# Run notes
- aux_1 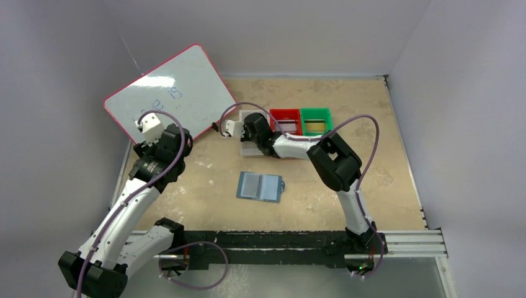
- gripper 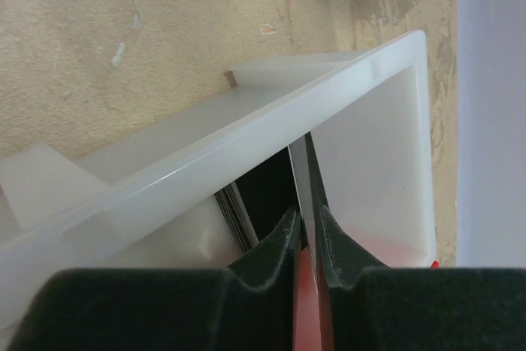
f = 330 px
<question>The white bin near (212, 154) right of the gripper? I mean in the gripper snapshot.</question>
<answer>No</answer>
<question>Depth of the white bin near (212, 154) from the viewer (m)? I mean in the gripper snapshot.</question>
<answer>Approximately 0.067 meters</answer>
